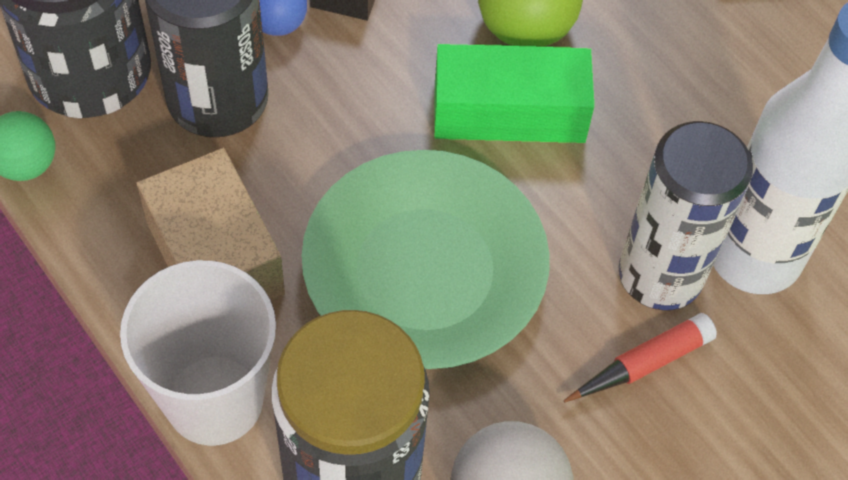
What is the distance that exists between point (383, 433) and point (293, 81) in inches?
13.37

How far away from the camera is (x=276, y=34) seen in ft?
3.145

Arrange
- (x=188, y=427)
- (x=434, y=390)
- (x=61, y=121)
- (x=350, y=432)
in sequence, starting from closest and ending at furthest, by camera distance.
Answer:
(x=350, y=432), (x=188, y=427), (x=434, y=390), (x=61, y=121)

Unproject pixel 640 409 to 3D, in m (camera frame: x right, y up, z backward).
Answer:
(0.126, -0.099, -0.854)

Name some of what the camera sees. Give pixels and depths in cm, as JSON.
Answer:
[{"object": "ball", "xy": [24, 146], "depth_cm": 88.1}, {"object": "cup", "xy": [202, 348], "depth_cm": 84.6}]

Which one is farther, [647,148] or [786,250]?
[647,148]

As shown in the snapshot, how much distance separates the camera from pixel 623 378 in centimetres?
85.0

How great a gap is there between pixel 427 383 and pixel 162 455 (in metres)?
1.139

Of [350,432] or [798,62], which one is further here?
[798,62]

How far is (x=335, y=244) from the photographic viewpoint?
2.907 ft

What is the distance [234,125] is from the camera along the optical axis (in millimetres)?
922

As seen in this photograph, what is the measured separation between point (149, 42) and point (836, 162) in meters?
0.454

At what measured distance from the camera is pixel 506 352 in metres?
0.869

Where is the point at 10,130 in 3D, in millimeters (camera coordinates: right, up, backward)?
(-248, 66, -880)

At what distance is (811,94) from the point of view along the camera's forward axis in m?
0.749

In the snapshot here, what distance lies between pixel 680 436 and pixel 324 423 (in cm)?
25.4

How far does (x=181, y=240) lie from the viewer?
0.840 metres

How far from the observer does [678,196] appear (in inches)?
30.44
